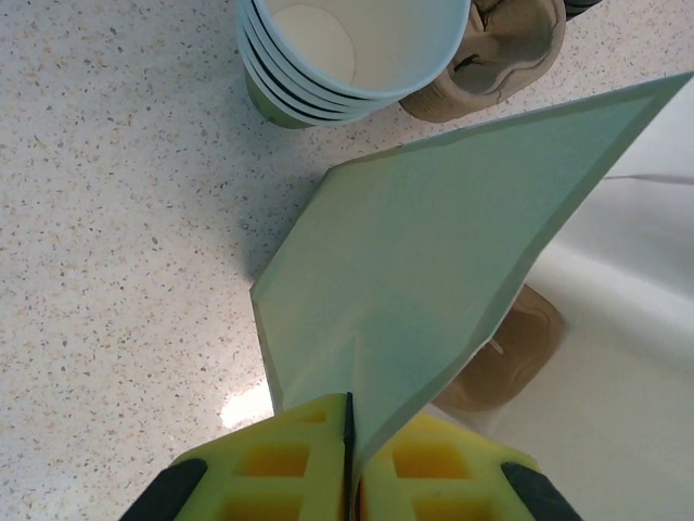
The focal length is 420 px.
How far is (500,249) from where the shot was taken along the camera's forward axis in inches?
3.01

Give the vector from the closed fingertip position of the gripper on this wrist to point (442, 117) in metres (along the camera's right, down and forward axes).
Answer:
(0.065, -0.132, 0.197)

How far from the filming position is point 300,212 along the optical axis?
33.3 centimetres

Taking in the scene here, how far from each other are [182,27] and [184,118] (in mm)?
61

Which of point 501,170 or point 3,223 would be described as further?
point 3,223

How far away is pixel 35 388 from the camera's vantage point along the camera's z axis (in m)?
0.294

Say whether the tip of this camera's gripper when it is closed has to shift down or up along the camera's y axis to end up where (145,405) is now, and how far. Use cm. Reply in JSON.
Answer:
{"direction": "down", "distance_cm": 7.6}

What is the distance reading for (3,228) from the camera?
27.5 cm

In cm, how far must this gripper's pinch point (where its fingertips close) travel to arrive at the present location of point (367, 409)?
1.6

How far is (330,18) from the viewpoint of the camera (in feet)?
0.988

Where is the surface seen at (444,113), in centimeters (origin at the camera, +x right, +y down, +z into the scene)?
(6.4, -9.6, 27.7)

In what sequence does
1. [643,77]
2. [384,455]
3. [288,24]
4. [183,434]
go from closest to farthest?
1. [384,455]
2. [288,24]
3. [183,434]
4. [643,77]

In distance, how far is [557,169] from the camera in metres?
0.075

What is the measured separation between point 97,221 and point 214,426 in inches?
7.04

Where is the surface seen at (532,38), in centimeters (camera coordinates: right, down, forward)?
(12.0, -14.3, 27.0)

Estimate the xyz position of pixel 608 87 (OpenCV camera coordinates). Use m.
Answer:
(0.255, -0.168, 0.407)

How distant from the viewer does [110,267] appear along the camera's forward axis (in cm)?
29.8

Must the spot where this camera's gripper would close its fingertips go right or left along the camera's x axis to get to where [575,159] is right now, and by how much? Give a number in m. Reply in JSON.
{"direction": "right", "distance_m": 0.038}

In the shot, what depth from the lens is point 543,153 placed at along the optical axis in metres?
0.081

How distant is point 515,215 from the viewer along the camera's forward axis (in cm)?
7.8

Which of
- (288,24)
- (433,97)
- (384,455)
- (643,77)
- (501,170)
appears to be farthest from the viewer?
(643,77)

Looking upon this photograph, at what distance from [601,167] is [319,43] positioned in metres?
0.280

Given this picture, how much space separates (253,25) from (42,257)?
0.225 m

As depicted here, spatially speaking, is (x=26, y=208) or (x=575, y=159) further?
(x=26, y=208)

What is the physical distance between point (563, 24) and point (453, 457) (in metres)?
0.287

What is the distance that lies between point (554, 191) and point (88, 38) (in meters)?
0.318

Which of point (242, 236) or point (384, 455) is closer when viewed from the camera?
point (384, 455)
